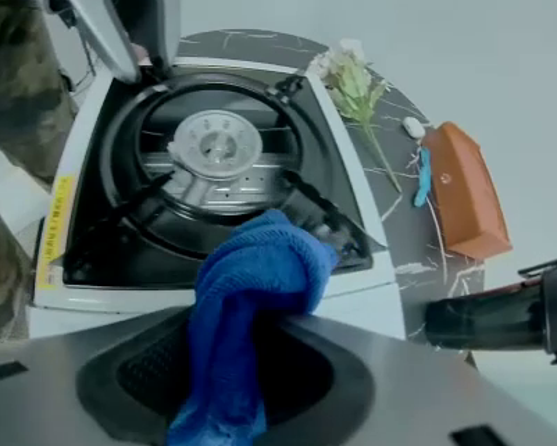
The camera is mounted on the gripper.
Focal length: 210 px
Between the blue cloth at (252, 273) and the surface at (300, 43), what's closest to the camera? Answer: the blue cloth at (252, 273)
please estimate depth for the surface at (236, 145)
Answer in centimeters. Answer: 15.9 centimeters
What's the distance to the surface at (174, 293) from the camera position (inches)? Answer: 4.2 inches
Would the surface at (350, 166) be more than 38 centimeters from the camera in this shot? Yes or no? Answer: no
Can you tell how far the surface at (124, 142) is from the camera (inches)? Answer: 4.9 inches
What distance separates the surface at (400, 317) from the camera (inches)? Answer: 6.0 inches
